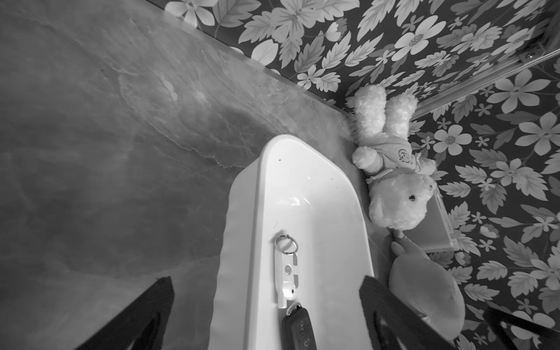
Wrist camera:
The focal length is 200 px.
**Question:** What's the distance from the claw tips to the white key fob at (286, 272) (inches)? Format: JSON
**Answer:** {"estimate_in": 4.9}

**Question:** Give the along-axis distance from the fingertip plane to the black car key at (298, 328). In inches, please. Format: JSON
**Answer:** {"estimate_in": 1.6}

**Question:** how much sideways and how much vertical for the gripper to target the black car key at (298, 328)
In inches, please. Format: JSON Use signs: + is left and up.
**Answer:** {"left_in": -1.0, "up_in": -4.5}

